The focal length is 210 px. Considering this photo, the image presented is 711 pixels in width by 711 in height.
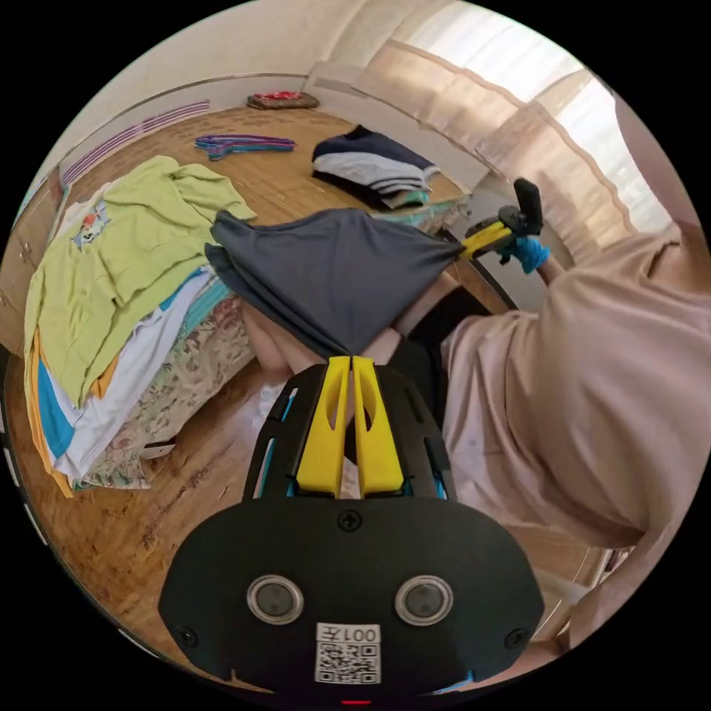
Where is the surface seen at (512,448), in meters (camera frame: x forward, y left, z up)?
(0.177, -0.166, -0.096)

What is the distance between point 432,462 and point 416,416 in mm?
22

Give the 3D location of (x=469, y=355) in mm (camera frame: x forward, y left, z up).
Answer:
(254, -147, 6)

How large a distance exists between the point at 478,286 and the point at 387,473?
183.9cm

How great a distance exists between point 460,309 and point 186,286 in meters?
0.462

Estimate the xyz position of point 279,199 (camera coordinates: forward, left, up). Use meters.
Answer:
(0.393, 0.192, 0.388)

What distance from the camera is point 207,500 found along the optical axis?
55.3cm

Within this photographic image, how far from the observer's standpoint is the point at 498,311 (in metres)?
1.488

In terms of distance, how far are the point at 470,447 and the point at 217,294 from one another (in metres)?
0.407

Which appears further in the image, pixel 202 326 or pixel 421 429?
pixel 202 326

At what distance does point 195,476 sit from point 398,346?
0.870 meters

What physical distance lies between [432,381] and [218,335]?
38.9 cm

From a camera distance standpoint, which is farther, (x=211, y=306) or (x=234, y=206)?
(x=234, y=206)

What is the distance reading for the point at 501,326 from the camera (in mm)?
257

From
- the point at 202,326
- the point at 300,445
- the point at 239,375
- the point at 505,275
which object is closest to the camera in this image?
the point at 300,445

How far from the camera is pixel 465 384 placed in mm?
235

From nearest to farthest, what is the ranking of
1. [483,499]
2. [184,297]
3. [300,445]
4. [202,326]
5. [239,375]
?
[300,445], [483,499], [184,297], [202,326], [239,375]

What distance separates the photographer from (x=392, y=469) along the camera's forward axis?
0.215 ft

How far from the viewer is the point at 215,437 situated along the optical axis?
64.5cm

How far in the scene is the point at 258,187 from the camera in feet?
1.292

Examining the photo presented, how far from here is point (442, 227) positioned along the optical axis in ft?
4.858

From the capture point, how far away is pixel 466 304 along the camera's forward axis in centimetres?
34.2
